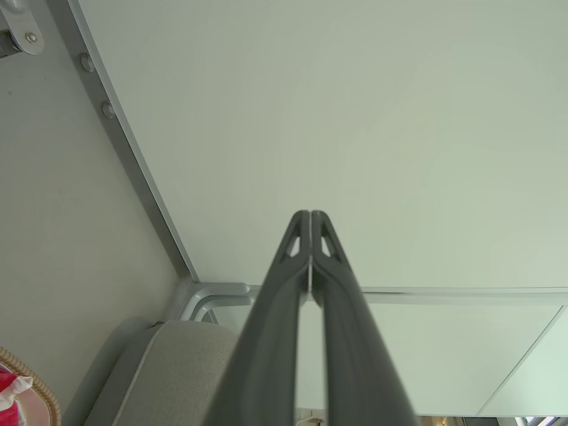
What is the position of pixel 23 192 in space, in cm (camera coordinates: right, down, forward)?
(-43.4, -3.4, 48.4)

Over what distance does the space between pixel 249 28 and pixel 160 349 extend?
26.27 inches

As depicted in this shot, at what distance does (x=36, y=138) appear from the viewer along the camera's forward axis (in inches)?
19.84

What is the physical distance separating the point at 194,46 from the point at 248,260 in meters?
0.547

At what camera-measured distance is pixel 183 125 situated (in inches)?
23.75

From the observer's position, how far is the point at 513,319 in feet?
2.637

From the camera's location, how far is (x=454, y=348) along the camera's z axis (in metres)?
0.934

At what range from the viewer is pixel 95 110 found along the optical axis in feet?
2.059

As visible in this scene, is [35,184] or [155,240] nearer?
[35,184]

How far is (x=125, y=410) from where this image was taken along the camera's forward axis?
55.2 centimetres

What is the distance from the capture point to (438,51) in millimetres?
443

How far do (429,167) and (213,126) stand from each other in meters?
0.454

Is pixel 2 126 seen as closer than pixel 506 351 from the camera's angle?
Yes

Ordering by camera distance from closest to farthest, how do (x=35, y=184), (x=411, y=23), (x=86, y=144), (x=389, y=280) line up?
(x=411, y=23) < (x=35, y=184) < (x=86, y=144) < (x=389, y=280)

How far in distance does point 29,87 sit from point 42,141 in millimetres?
92

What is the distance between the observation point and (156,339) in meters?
0.669

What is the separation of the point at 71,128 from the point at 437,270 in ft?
2.989

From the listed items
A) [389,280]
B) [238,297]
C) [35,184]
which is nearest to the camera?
[35,184]

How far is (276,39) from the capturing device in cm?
47.9

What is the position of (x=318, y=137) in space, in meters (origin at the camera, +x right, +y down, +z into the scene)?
(0.070, -0.154, 0.578)

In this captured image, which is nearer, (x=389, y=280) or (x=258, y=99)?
(x=258, y=99)

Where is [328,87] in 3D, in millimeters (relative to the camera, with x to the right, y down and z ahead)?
(82, -229, 513)

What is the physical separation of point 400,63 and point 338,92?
115 millimetres
